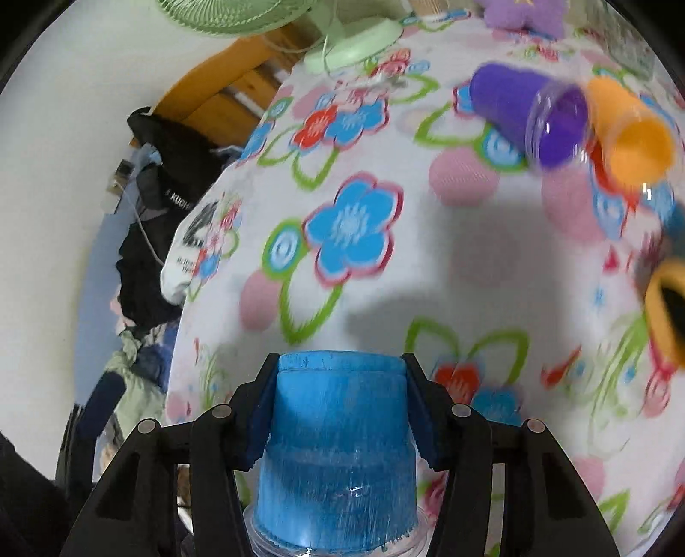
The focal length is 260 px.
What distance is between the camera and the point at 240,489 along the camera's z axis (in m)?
0.198

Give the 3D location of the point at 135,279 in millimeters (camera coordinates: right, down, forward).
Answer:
(-787, -53, 789)

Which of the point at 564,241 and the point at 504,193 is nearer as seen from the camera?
the point at 564,241

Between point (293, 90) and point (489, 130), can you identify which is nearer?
point (489, 130)

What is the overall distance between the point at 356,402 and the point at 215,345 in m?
0.221

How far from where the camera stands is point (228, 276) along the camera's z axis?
0.266 meters

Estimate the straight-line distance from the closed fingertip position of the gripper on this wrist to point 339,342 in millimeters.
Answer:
54

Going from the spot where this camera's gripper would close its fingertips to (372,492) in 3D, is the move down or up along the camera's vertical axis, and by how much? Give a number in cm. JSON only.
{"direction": "down", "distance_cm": 2.9}

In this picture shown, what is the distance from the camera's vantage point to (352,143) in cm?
22.0

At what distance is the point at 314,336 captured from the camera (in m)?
0.195

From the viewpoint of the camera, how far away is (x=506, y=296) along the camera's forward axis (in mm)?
133

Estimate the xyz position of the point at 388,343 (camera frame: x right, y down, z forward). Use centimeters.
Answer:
(3.1, 3.2, 16.5)

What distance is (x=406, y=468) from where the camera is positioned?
7.8cm

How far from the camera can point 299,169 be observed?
24.9 cm

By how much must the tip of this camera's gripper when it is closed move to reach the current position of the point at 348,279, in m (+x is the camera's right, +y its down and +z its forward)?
(0.005, -0.046, 0.061)

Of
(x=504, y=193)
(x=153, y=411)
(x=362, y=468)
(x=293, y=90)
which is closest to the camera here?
(x=362, y=468)

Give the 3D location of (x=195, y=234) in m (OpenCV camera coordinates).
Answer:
(-0.300, -0.122, 0.476)

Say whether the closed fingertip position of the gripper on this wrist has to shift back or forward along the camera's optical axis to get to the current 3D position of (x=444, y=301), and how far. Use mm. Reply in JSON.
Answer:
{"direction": "forward", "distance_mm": 24}

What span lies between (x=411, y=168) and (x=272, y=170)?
0.545ft

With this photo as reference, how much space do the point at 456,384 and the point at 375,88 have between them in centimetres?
29.7

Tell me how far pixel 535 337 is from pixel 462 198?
0.103m

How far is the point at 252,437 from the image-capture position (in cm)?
6.9

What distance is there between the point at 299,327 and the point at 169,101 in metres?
0.837

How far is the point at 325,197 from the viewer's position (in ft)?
0.724

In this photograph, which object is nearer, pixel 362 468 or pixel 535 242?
pixel 362 468

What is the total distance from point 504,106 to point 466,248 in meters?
0.101

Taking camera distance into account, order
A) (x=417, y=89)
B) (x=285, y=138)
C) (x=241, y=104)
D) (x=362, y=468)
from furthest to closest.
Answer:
(x=241, y=104), (x=285, y=138), (x=417, y=89), (x=362, y=468)
